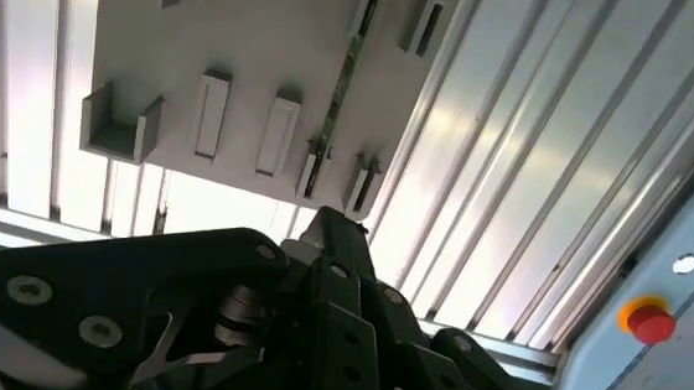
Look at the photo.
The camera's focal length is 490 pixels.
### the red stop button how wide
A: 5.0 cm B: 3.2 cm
B

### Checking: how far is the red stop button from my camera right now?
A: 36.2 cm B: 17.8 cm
A

